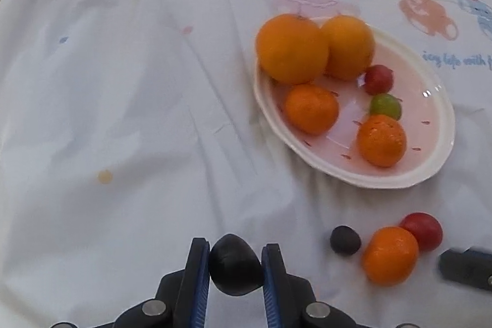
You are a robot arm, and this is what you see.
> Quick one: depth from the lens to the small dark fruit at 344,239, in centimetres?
about 20.6 centimetres
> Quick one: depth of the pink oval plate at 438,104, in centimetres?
about 25.0 centimetres
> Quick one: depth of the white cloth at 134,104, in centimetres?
about 23.1 centimetres
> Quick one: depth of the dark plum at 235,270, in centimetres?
about 10.8 centimetres
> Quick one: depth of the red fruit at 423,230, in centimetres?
about 19.9 centimetres
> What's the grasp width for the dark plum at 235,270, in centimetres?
about 1.9 centimetres
